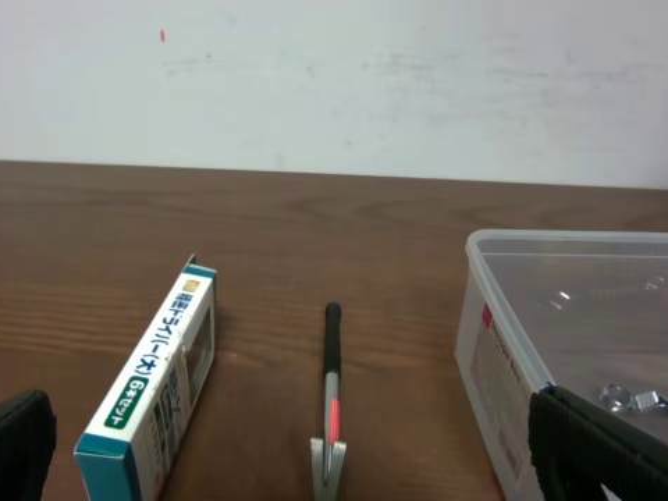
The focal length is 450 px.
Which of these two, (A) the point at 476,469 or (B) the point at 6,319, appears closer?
(A) the point at 476,469

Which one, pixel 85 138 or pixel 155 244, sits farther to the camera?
pixel 85 138

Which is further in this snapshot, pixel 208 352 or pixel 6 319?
pixel 6 319

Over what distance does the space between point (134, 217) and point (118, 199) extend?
57mm

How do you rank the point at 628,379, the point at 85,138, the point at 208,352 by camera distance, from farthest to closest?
the point at 85,138, the point at 628,379, the point at 208,352

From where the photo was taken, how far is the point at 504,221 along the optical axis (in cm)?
53.1

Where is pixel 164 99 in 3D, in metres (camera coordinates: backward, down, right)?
(-0.561, -0.192, -0.216)

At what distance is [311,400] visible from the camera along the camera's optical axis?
301mm

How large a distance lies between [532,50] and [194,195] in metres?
0.431

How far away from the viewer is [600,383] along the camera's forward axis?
1.080 feet

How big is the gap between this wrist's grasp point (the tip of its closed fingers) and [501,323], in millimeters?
161

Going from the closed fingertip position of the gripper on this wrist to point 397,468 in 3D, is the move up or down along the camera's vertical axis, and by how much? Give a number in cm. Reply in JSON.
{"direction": "down", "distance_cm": 9.3}

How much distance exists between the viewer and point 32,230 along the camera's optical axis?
0.460m

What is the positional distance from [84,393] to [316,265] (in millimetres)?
224

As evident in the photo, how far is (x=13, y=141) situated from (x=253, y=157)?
1.103 ft

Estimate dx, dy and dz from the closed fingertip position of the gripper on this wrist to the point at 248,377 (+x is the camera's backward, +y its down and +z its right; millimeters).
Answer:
(-219, 55, -54)

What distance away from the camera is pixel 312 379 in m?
0.317

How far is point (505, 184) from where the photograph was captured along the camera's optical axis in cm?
62.1

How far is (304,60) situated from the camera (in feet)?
1.756

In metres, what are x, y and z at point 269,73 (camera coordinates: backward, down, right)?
(-0.543, -0.215, -0.079)

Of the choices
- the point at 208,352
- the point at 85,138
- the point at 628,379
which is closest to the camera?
the point at 208,352

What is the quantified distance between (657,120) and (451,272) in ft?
1.207

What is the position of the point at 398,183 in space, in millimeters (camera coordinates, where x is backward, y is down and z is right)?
(-608, -90, 85)

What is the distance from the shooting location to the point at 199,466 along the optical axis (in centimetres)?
25.5

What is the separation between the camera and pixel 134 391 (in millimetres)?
203

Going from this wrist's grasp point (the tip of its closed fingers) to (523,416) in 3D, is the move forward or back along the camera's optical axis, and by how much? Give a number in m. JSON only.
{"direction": "forward", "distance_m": 0.124}

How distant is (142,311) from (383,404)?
0.679 feet
